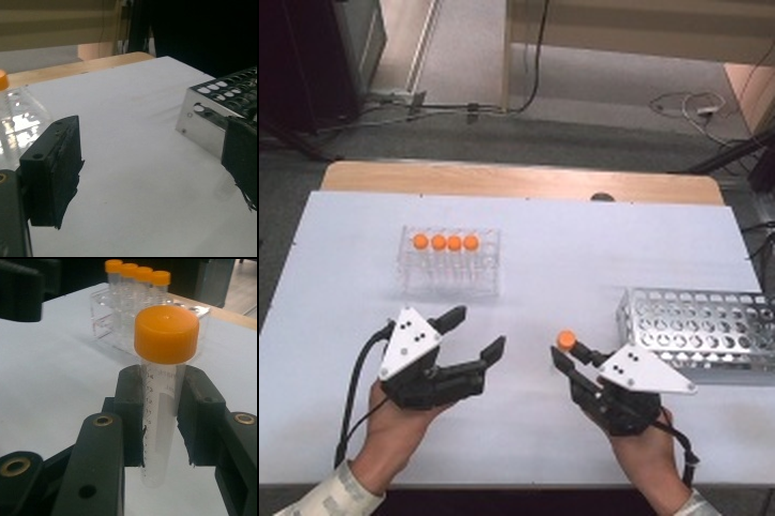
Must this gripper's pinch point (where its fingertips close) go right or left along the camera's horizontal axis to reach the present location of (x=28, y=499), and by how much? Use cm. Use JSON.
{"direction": "left", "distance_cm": 3.7}

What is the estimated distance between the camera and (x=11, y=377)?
315 millimetres

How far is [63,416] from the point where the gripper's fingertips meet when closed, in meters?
0.175

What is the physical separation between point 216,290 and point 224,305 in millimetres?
320

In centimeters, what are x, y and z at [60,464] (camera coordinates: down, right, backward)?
(2.2, -1.9, -6.7)

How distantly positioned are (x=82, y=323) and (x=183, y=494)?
0.341 meters

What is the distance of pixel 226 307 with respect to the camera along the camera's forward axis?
215.4 centimetres

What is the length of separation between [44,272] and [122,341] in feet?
0.614

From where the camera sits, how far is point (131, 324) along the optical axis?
316 millimetres

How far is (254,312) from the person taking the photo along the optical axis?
6.887ft

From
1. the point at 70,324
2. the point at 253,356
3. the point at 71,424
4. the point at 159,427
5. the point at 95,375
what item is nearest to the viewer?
the point at 159,427

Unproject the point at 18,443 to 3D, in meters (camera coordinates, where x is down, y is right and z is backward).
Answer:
(0.055, -0.108, -0.236)

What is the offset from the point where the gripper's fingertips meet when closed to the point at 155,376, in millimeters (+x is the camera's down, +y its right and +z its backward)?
(-10, -7, 39)

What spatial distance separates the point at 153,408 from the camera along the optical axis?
0.083 meters

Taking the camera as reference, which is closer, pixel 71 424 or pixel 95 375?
pixel 71 424

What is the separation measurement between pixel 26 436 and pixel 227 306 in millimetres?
2346

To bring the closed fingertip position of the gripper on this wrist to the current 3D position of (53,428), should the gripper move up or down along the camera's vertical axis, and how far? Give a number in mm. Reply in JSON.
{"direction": "down", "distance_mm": 37}

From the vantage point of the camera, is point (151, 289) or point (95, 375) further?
point (95, 375)

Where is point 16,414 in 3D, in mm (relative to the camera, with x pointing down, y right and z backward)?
(30, -123, -265)

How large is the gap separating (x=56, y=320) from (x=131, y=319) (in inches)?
7.65

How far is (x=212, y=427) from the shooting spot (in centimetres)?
7.5

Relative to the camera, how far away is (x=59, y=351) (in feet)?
1.182

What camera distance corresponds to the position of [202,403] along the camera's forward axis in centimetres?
7.2

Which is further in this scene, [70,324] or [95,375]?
[70,324]

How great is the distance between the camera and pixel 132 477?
0.677 feet

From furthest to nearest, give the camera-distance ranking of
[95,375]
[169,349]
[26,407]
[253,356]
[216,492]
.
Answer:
[253,356]
[95,375]
[26,407]
[216,492]
[169,349]

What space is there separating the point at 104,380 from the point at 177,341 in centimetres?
25.0
